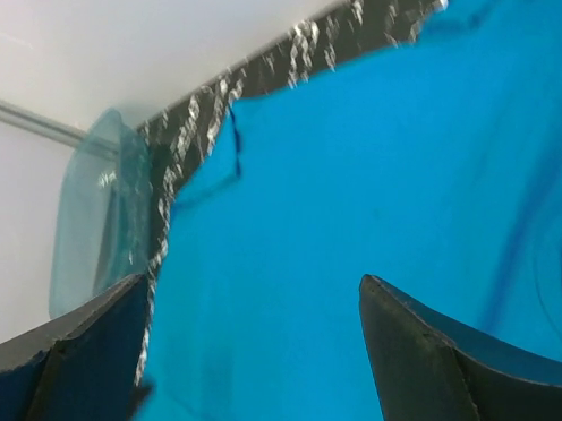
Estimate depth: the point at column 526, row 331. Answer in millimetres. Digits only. 295
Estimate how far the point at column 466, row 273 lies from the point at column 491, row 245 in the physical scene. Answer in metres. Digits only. 0.027
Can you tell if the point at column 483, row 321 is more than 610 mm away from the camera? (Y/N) N.
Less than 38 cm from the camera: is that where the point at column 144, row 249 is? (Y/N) N.
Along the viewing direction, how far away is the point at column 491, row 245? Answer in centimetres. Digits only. 32.9
